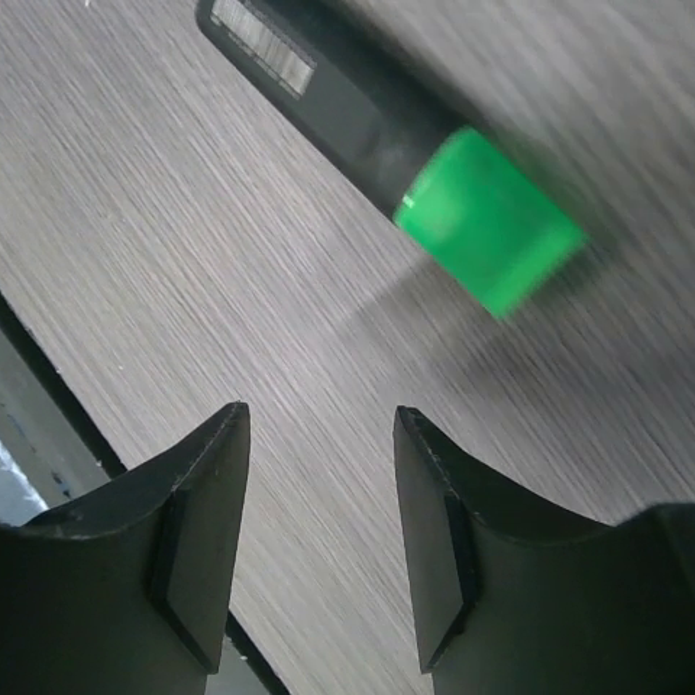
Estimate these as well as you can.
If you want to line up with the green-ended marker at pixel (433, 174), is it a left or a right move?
right
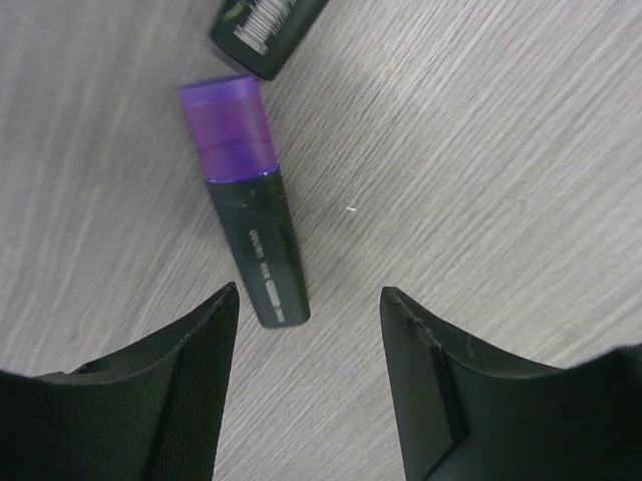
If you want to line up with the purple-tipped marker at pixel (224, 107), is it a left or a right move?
left
